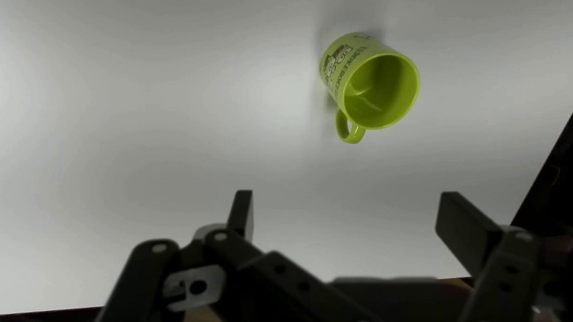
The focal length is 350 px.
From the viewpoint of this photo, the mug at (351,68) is 35.1 cm away.
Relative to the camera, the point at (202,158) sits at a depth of 48.4 cm.
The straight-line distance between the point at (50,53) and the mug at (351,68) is 32.7 cm.
